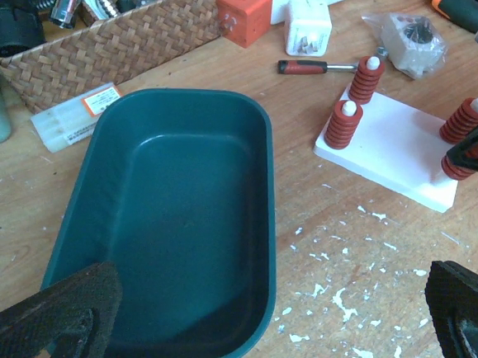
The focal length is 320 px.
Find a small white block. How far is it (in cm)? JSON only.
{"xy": [397, 149], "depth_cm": 37.0}
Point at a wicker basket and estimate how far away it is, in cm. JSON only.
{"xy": [120, 48], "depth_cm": 36.9}
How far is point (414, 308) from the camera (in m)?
0.29
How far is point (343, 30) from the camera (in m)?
0.51
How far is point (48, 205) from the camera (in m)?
0.32
